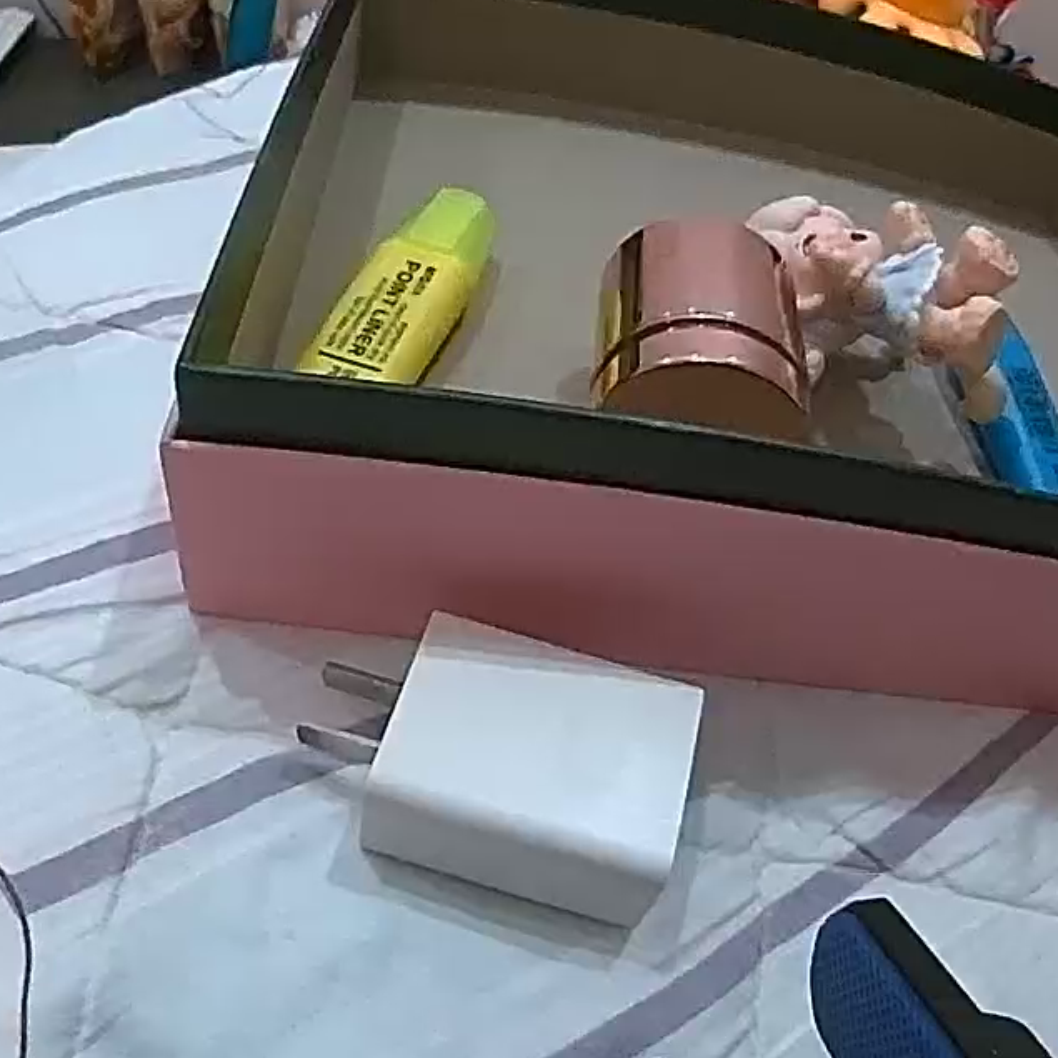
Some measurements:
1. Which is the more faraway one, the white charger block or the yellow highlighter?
the yellow highlighter
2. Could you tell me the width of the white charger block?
approx. 49 mm
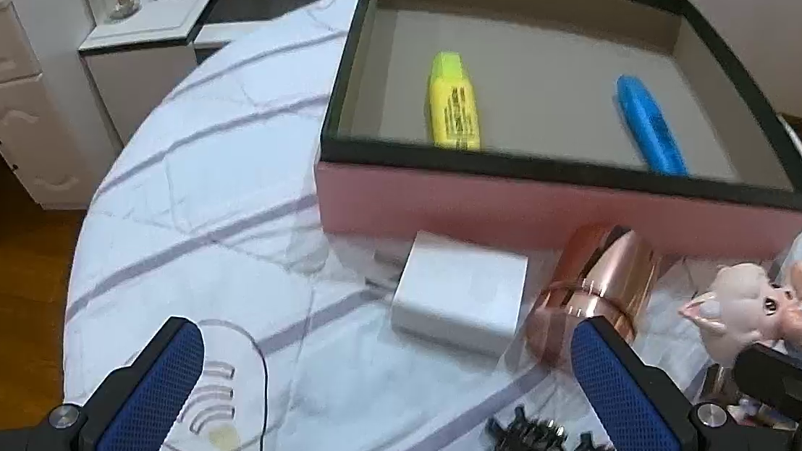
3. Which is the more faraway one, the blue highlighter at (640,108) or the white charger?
the blue highlighter
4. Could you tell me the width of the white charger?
approx. 49 mm
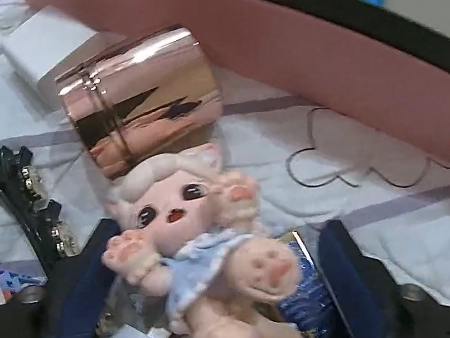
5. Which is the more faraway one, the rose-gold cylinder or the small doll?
the rose-gold cylinder
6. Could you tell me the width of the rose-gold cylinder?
approx. 52 mm
